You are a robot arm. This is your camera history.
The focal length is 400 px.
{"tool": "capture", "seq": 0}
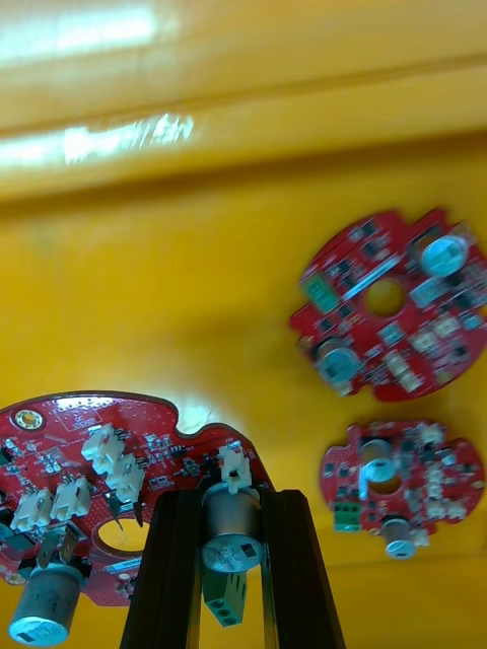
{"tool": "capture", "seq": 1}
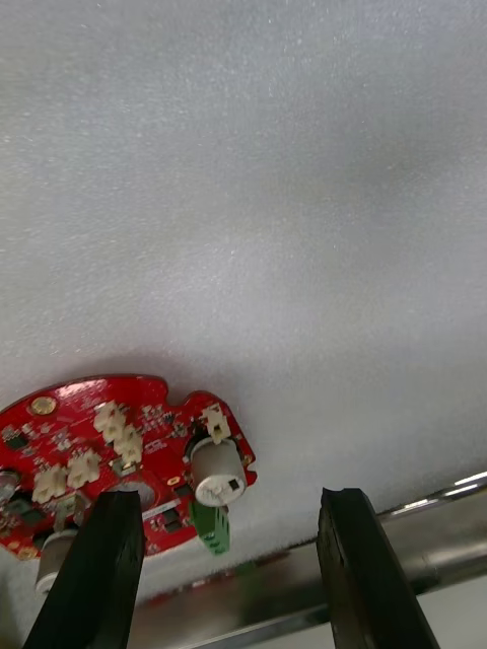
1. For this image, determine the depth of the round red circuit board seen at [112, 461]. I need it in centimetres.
Its depth is about 12.6 centimetres.
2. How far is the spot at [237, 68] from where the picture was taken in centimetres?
Depth: 9.9 centimetres.
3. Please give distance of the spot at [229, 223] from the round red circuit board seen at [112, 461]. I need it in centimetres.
Best guess: 8.2 centimetres.
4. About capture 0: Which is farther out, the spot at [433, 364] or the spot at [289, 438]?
It's the spot at [289, 438].
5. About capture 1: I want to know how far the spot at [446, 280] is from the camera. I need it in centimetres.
I'd say 13.0 centimetres.
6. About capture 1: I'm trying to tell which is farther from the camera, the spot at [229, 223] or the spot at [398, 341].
The spot at [398, 341] is the farther one.
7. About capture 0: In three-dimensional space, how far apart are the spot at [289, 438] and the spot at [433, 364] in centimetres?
Looks like 8.7 centimetres.
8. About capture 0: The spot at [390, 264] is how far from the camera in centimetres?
That's 17.9 centimetres.
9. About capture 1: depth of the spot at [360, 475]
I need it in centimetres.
I'd estimate 15.8 centimetres.
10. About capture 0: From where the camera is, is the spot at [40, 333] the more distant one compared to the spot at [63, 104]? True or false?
True
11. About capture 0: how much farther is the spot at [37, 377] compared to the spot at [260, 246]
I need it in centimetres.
by 2.9 centimetres
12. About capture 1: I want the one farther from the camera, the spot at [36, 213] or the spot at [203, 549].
Looks like the spot at [203, 549].
